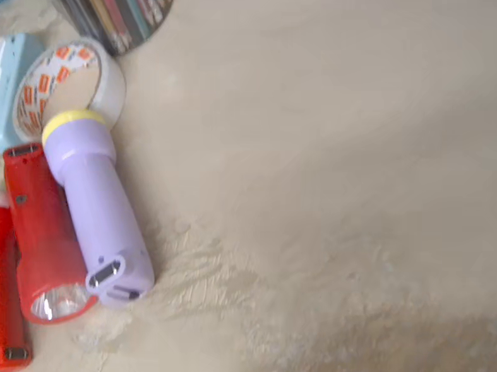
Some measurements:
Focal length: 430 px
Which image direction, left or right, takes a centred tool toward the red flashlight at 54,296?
left
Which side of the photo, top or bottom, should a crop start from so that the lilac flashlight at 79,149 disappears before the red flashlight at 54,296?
top
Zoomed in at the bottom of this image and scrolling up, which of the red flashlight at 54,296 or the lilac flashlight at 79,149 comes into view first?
the red flashlight
